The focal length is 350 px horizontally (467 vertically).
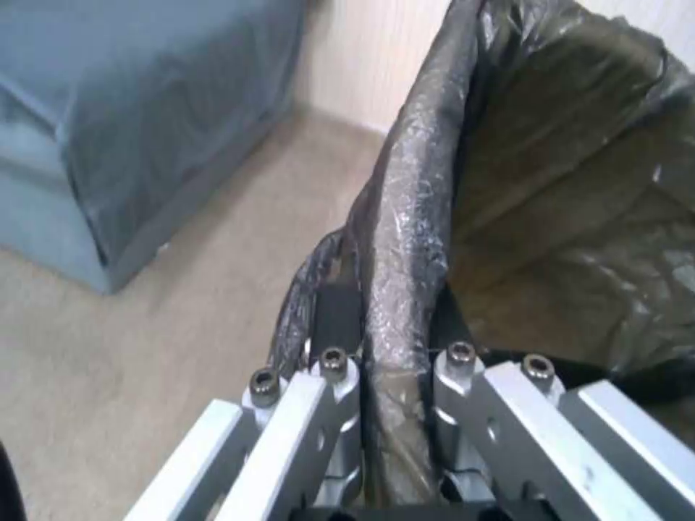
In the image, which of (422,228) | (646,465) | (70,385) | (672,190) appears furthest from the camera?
(70,385)

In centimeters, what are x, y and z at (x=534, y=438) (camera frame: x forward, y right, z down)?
(6.9, 3.7, 2.5)

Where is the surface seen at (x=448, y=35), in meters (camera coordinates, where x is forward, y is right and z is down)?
(0.150, 0.044, -0.074)

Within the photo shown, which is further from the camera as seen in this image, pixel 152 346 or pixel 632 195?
pixel 152 346

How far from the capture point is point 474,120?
0.581 ft

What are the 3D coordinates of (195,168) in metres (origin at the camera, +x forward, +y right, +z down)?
(0.630, -0.266, -0.132)

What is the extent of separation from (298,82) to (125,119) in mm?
781

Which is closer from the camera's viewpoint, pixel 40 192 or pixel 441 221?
pixel 441 221

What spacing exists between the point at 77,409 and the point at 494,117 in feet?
1.87

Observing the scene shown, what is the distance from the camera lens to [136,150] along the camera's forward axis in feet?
1.58

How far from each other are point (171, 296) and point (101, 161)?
0.23m

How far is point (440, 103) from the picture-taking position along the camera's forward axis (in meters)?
0.13

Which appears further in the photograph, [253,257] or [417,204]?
[253,257]

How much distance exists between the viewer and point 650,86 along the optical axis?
0.17 m

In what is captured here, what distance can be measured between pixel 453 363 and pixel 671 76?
0.551ft

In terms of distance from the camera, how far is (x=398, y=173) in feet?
0.41

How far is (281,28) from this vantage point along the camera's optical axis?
2.746 ft

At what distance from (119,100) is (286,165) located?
20.58 inches

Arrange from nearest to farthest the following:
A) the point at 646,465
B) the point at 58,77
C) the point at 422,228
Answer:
the point at 646,465, the point at 422,228, the point at 58,77

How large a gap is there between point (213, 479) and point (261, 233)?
71.3cm

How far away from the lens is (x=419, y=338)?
0.10m

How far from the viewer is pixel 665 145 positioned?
17.8cm

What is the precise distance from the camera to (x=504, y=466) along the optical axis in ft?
0.26
